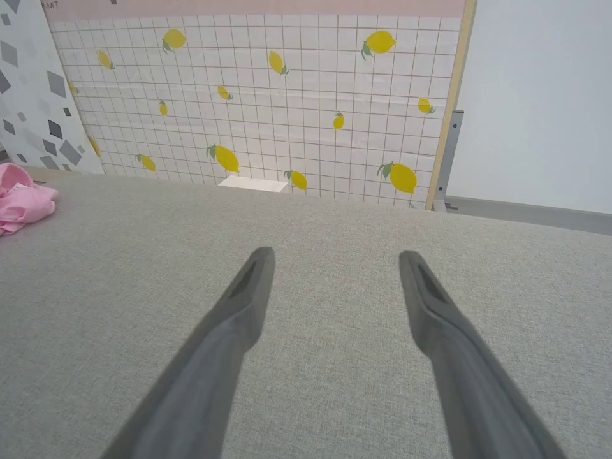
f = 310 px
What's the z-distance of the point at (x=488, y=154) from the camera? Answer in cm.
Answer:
98.7 cm
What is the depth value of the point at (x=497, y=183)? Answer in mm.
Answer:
1026 mm
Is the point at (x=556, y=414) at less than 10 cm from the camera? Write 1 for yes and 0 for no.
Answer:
0
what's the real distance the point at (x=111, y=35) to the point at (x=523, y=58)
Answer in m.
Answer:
1.222 m
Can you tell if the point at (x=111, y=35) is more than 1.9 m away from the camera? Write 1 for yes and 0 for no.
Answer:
0
